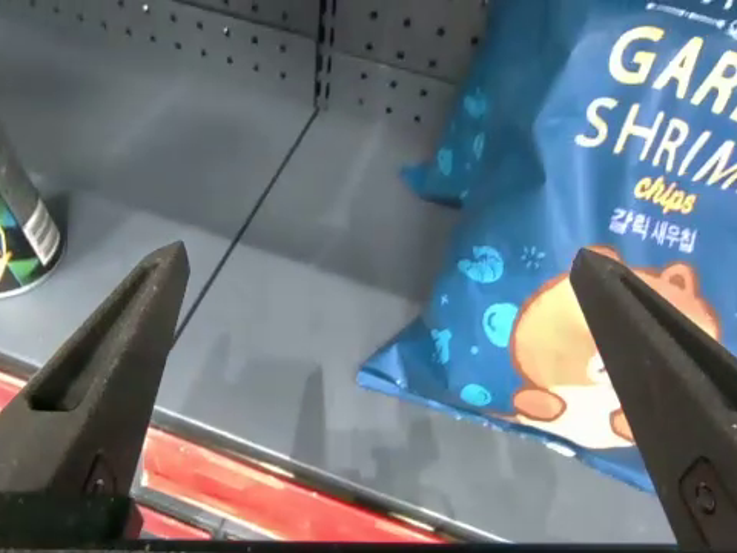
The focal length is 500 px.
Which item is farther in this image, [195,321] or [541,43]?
[195,321]

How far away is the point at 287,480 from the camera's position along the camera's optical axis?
0.849ft

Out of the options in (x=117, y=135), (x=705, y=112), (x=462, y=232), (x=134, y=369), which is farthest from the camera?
(x=117, y=135)

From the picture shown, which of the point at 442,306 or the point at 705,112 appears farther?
the point at 442,306

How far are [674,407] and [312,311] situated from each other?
0.798 feet

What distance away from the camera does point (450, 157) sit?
1.090ft

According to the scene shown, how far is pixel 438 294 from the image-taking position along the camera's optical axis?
10.17 inches

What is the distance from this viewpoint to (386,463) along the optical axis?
265mm

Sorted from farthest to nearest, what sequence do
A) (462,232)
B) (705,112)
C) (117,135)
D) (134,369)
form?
(117,135)
(462,232)
(705,112)
(134,369)

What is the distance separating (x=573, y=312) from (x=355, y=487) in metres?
0.14

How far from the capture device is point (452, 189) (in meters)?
0.34

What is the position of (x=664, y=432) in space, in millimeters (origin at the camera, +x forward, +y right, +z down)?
(89, 52, 27)

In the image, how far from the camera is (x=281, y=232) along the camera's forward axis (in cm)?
34.6

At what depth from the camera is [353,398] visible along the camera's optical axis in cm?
28.3

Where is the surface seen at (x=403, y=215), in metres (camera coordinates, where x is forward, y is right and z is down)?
(0.369, 0.026, -0.044)

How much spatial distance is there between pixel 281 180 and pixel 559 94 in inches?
8.70

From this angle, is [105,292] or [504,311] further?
[105,292]

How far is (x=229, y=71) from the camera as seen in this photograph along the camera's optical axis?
1.397 ft

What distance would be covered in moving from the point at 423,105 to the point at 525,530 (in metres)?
0.30

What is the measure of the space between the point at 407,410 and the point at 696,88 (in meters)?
0.20

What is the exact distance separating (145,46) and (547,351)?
0.41 meters

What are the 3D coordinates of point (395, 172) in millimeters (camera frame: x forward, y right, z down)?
(393, 21, -80)

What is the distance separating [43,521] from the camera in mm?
59
